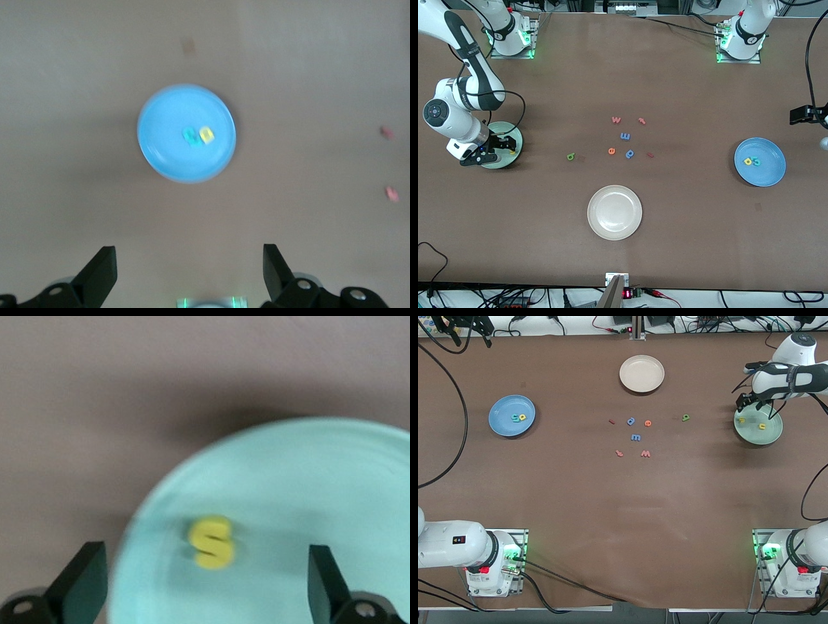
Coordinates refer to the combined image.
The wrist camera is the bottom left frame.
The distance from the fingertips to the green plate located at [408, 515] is 10.2 cm.
